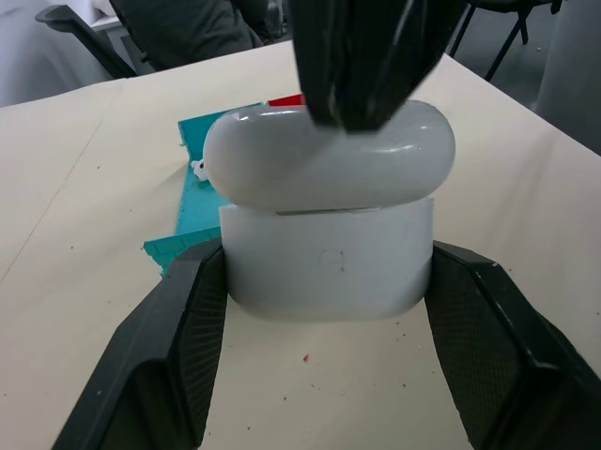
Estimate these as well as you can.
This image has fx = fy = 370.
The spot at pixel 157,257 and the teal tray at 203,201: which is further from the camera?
The teal tray at 203,201

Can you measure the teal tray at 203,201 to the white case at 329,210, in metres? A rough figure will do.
Roughly 0.23 m

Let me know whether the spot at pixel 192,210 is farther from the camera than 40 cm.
No

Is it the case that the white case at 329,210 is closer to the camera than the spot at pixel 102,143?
Yes

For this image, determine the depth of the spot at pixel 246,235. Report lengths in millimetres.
Roughly 83 mm

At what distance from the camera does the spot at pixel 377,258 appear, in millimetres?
Roughly 79 mm

